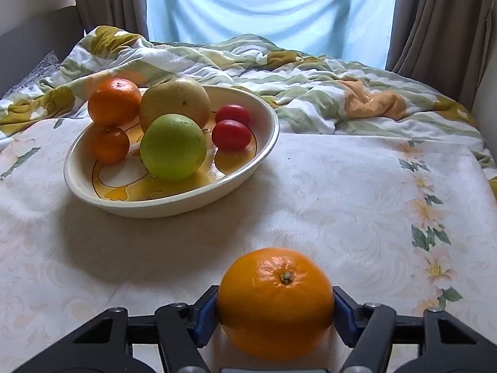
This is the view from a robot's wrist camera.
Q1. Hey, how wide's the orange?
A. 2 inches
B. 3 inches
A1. A

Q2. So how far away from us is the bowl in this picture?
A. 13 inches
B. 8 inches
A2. B

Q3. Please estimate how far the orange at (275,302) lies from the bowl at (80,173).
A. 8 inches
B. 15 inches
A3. A

